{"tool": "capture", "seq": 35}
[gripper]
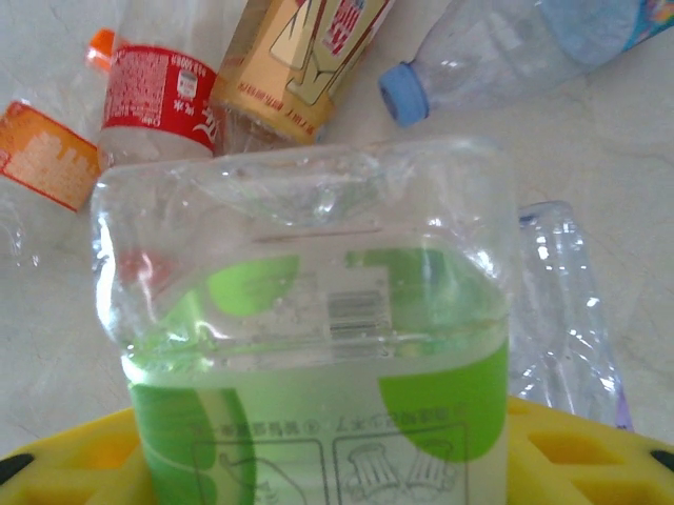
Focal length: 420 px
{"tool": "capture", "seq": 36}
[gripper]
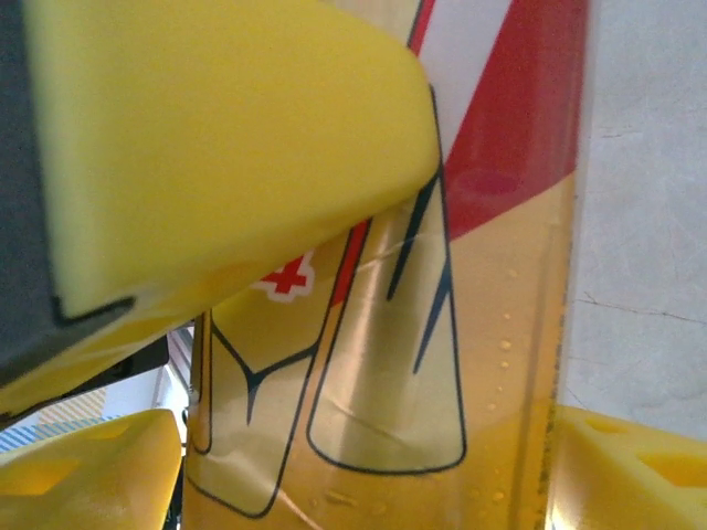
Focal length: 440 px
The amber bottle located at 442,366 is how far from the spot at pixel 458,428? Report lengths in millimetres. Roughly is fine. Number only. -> 11
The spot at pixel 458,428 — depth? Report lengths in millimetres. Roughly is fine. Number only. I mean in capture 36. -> 72
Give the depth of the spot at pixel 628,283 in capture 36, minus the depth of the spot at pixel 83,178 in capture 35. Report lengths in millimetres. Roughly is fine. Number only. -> -56
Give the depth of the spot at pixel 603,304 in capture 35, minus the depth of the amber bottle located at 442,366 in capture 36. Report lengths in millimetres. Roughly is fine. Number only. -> 161
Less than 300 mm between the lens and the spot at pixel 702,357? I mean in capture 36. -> Yep.
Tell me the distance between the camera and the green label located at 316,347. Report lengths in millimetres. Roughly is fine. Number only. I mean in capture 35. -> 50
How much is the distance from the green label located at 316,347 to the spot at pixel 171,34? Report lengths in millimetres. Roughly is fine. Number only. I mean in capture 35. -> 233
